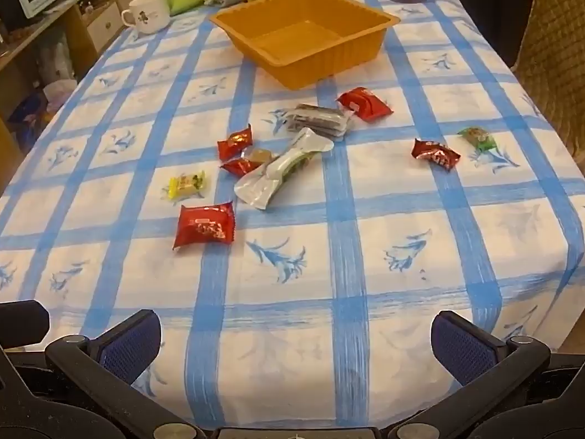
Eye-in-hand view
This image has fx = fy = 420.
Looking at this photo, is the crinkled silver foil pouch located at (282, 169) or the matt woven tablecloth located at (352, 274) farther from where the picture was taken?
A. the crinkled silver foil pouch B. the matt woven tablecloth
A
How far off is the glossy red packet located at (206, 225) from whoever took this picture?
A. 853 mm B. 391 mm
B
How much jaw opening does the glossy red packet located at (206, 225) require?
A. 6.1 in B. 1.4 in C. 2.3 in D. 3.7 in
B
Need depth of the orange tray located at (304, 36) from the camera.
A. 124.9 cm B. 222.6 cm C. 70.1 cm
C
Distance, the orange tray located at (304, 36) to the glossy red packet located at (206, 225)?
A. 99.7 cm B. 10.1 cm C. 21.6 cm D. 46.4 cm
D
